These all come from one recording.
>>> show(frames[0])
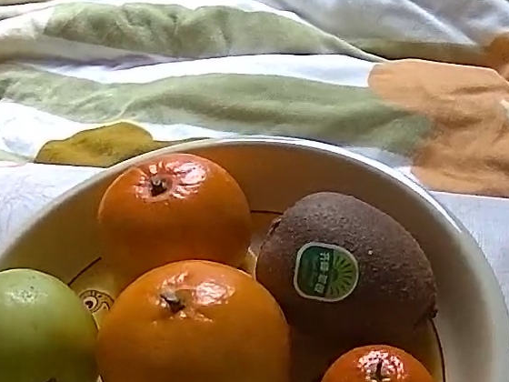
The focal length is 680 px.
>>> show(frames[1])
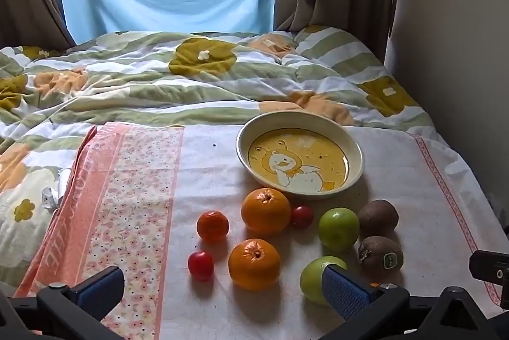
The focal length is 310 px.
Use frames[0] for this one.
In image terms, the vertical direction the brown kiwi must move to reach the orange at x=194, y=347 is down.
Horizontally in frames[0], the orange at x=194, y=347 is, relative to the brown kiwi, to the left.
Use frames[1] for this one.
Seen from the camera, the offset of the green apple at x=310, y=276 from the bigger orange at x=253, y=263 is 61 millimetres right, 15 millimetres down and 7 millimetres back.
